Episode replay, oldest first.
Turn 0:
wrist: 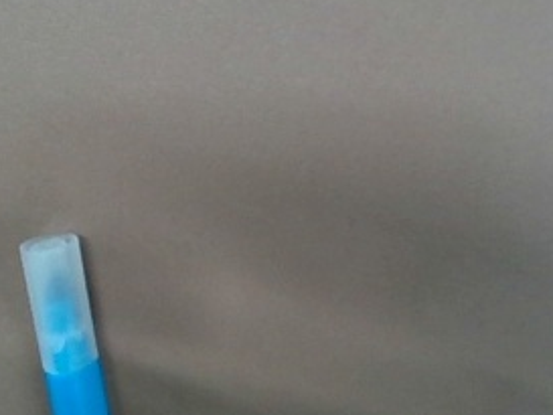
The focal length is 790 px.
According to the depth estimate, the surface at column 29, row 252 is 20.7 centimeters from the camera.
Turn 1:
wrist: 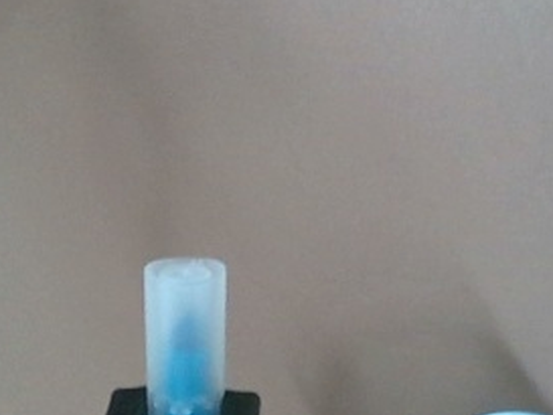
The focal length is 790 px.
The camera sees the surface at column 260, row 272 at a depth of 36.2 centimeters.
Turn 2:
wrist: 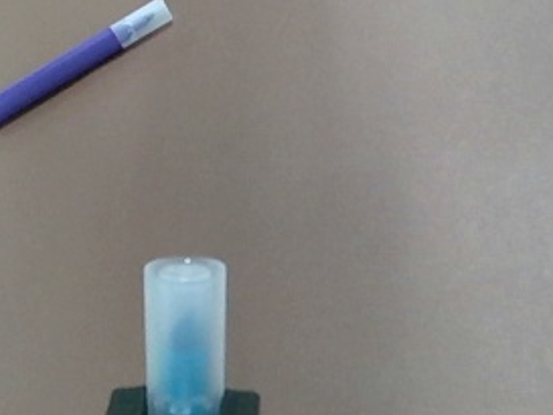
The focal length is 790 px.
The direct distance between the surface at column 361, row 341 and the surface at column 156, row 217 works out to 12.2 centimeters.
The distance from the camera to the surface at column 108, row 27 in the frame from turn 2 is 47.1 centimeters.
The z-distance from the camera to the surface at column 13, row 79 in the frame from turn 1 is 39.3 centimeters.
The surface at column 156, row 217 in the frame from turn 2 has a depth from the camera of 39.3 centimeters.
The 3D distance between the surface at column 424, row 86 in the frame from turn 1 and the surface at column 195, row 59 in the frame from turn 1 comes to 10.7 centimeters.
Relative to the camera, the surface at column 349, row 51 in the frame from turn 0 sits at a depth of 20.1 centimeters.
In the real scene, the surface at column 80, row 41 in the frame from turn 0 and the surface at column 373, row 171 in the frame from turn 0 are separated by 8.4 centimeters, point to point.
